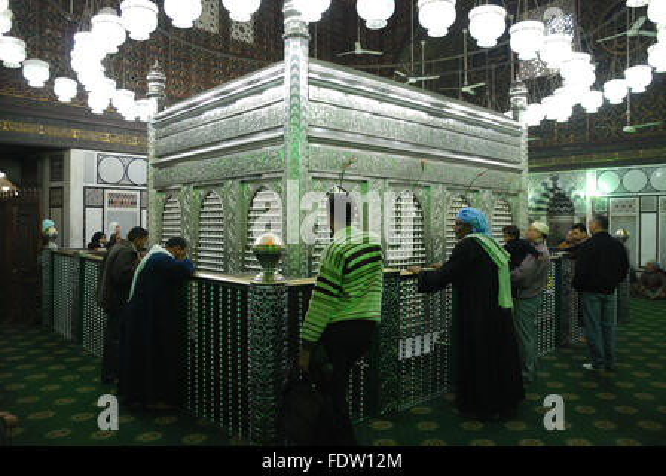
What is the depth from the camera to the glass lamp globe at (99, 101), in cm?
606.8
